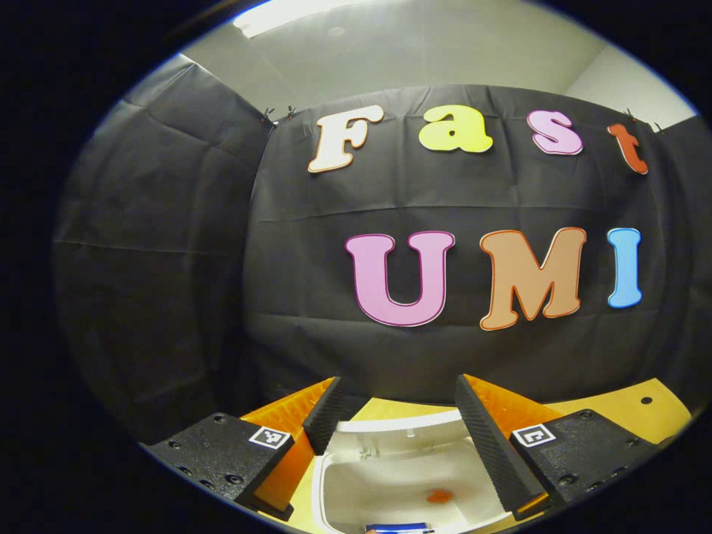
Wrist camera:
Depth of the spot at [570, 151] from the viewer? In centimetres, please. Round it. Around 40 cm.
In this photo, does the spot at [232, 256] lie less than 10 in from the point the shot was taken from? No
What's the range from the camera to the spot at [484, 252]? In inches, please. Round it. Approximately 20 in.
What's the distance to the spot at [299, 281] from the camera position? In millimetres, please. Maybe 730 mm.
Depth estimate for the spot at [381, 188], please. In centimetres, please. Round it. It's 63 cm away.
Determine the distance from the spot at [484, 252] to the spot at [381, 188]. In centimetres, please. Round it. ~35 cm
